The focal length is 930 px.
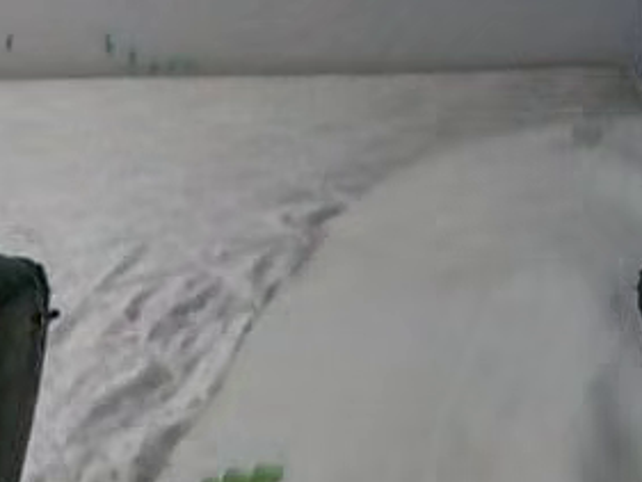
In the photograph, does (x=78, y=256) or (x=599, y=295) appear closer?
(x=599, y=295)

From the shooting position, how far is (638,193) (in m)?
0.392

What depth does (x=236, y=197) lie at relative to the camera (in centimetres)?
92.5

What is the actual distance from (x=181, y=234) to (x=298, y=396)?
0.544 meters

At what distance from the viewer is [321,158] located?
1032 millimetres

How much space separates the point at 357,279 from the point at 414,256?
2.7cm

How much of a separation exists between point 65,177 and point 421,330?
77.5cm

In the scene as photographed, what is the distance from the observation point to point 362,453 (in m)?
0.267

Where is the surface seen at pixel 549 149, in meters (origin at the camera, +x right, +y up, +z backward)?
(0.117, 0.047, -0.481)

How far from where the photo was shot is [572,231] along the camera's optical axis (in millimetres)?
373

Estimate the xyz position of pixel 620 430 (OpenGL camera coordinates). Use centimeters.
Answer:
(7.5, -4.7, -23.8)

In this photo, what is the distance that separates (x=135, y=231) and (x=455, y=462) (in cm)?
63.8

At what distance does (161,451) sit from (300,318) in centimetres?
22.1

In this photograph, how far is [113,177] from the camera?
1.014 m

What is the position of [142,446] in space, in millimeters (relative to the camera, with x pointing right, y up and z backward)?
(-104, -120, -545)

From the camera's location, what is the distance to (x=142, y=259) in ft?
2.610

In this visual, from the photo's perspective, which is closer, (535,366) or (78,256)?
(535,366)

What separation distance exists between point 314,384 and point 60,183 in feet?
2.450

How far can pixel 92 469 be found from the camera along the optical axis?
524 millimetres

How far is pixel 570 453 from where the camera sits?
236mm
